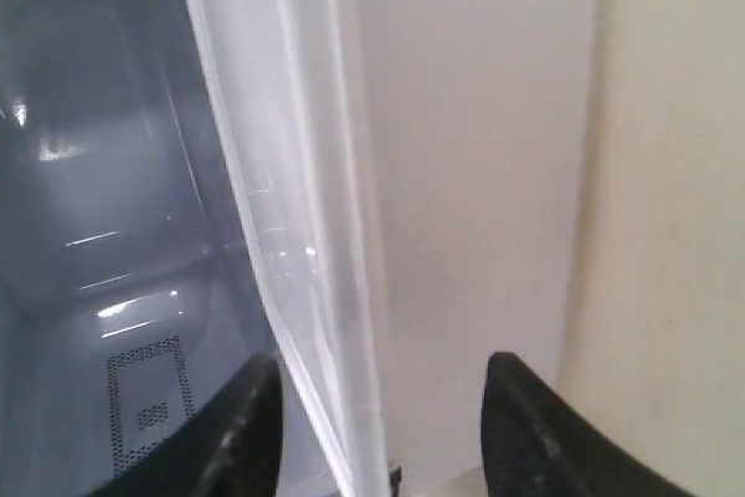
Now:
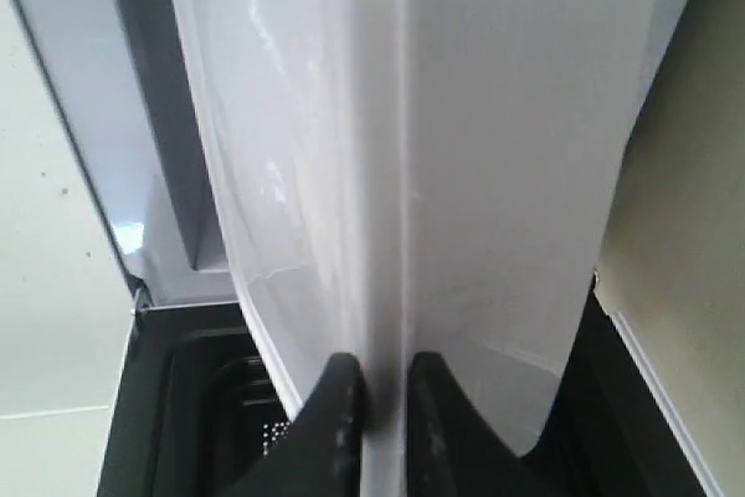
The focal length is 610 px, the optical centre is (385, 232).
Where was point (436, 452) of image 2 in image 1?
on the gripper
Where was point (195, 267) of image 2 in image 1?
out of view
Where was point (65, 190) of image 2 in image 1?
out of view
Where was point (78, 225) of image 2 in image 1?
out of view
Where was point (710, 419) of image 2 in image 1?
out of view
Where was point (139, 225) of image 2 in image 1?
out of view
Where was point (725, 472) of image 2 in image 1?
out of view
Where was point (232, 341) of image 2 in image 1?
out of view
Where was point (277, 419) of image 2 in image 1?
on the gripper
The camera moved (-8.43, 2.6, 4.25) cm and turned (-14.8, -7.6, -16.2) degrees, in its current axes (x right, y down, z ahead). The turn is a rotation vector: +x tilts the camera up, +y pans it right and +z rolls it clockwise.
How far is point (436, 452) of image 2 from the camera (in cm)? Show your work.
Same point in image 1: it moves with the camera, so can't triangulate
Depth by eye: about 8.5 cm
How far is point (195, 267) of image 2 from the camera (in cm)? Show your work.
Same point in image 1: out of view, so can't triangulate
Depth by eye: about 30.4 cm
